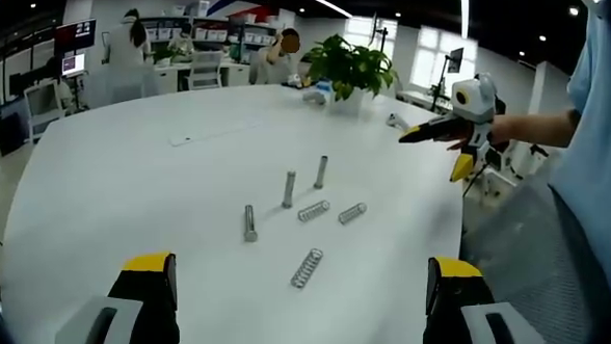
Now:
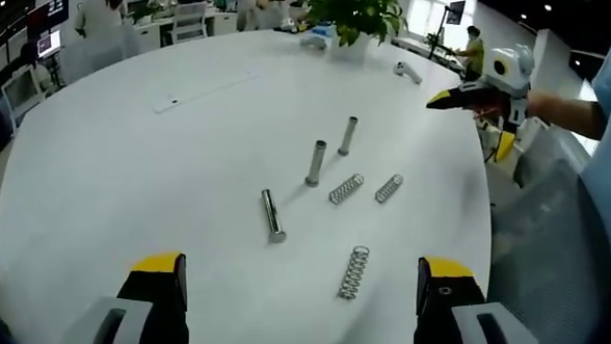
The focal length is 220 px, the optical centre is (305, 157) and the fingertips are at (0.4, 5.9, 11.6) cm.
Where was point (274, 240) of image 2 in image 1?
[249, 239]
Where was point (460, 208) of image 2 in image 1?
[425, 233]
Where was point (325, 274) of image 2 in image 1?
[284, 267]
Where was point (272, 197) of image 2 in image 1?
[253, 211]
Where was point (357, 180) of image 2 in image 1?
[324, 205]
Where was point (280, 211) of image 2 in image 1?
[257, 222]
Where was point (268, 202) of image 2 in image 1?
[250, 214]
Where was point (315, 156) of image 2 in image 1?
[287, 183]
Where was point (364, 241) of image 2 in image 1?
[320, 247]
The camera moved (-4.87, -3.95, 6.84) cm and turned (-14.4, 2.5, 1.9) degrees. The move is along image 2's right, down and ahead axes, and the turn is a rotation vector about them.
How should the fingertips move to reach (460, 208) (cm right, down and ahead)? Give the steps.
Same point in image 1: (425, 233)
Lens distortion: too large to triangulate
Estimated depth ≈ 25.9 cm
Right of the camera ≈ 22.9 cm
Down from the camera ≈ 7.5 cm
From the fingertips = (right, down, depth) − fingertips = (22.9, 7.5, 25.9) − (0.4, 5.9, 11.6) = (22.5, 1.6, 14.3) cm
Between the fingers? no
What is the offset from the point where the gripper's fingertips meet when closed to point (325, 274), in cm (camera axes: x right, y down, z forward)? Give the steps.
Same point in image 1: (284, 267)
Lens distortion: significant, but it mostly cancels in the depth
Corrected for the turn = (284, 267) rotated by (14.4, -2.5, -1.9) degrees = (279, 205)
Disparity in y = 205 − 274 = -69 px
Pixels from centre = 205 − 157 = 48 px
Depth = (focal length × move down − pixels from centre × move ahead) ÷ disparity = (220 × (-3.95) − 48 × 6.84) ÷ (-69) = (-869 − 328.32) ÷ (-69) = -1197.32 ÷ (-69) = 17.4 cm
Right of the camera ≈ 1.8 cm
Down from the camera ≈ 10.4 cm
From the fingertips = (right, down, depth) − fingertips = (1.8, 10.4, 17.4) − (0.4, 5.9, 11.6) = (1.4, 4.5, 5.8) cm
Between the fingers? no
